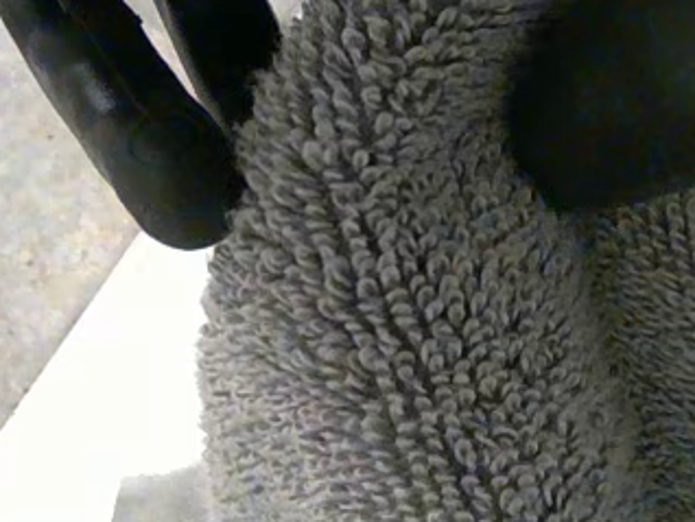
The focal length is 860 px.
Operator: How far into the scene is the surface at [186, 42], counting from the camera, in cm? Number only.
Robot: 14.9
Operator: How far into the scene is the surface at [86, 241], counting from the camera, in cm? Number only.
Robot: 61.7
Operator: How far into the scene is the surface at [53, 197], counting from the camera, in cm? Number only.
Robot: 60.3
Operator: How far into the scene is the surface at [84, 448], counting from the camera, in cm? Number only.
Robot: 49.4
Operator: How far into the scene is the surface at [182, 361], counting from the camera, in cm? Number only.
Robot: 47.2
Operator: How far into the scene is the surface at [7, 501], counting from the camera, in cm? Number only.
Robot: 52.7
